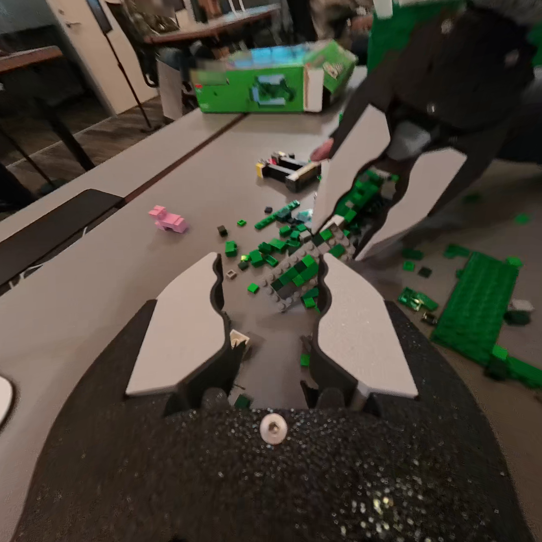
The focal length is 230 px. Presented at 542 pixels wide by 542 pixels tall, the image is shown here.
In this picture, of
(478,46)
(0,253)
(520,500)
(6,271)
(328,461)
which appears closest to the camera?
(328,461)

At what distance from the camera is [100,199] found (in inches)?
13.86

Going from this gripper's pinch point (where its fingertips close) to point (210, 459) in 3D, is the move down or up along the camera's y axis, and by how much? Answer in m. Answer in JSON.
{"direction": "down", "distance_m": 0.046}

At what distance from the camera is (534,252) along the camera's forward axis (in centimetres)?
19.4

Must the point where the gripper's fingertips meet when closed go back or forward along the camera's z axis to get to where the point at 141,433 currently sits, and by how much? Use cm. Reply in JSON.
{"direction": "back", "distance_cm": 9.2}

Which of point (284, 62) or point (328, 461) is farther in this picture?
point (284, 62)

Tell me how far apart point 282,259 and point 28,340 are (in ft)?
0.804

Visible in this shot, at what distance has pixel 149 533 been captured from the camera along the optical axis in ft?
0.121

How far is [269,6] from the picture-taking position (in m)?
2.237

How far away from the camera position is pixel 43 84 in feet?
3.554

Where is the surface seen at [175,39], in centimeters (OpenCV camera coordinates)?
(-76.9, -187.0, 183.6)

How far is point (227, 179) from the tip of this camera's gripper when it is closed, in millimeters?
244

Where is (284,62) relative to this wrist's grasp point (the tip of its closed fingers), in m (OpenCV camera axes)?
(0.026, -0.391, 0.292)

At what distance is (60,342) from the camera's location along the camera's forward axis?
0.201 meters

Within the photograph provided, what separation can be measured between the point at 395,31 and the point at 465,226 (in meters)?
0.357

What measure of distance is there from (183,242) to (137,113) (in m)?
4.060

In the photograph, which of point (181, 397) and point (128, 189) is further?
point (128, 189)

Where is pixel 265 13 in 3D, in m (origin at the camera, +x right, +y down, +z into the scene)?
(-0.053, -2.358, 2.081)

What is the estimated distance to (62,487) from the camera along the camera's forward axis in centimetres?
4.4

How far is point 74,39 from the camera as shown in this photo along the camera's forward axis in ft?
8.655

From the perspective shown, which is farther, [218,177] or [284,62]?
[284,62]

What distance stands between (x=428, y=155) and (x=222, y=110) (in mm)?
527

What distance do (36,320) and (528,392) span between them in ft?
1.281

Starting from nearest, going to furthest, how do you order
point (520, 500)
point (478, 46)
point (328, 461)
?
1. point (328, 461)
2. point (520, 500)
3. point (478, 46)

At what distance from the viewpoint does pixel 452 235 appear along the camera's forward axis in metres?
0.218

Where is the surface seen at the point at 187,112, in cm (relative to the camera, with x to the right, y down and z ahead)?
(-96.4, -184.0, 263.6)

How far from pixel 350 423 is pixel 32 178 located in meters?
3.357
